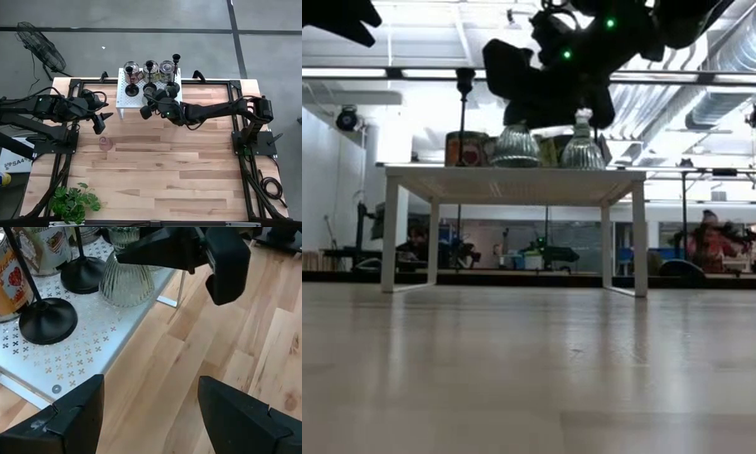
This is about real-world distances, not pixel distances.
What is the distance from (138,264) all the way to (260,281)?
41.9cm

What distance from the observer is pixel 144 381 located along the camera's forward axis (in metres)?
0.42

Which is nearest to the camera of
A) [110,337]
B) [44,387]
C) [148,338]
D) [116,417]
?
[44,387]

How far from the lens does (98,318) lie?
0.966 feet

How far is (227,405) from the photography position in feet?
0.27

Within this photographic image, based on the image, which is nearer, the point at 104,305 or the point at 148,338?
the point at 104,305

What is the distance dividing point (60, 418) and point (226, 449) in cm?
5.6

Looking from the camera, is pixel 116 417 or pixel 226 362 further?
pixel 226 362

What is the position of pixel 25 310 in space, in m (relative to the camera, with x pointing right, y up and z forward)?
(-0.154, 0.036, 0.284)

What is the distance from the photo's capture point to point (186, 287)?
554mm

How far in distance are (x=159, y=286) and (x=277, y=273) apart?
0.40 meters

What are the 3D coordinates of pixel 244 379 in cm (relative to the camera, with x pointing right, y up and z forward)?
(16.1, -6.9, 43.3)

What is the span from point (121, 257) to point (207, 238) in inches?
3.68

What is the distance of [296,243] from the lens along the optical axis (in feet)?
2.07

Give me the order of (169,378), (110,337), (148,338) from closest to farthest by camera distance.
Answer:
(110,337)
(169,378)
(148,338)

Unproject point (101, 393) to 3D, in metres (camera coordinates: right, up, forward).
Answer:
(-0.020, -0.021, 0.097)

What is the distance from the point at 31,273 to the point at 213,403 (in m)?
0.31

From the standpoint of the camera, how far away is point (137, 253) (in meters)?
0.25

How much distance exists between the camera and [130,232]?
0.24 m

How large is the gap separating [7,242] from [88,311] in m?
0.11

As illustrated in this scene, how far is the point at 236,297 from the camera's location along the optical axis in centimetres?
22.1

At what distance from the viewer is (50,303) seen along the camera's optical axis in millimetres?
283

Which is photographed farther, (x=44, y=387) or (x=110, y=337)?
(x=110, y=337)
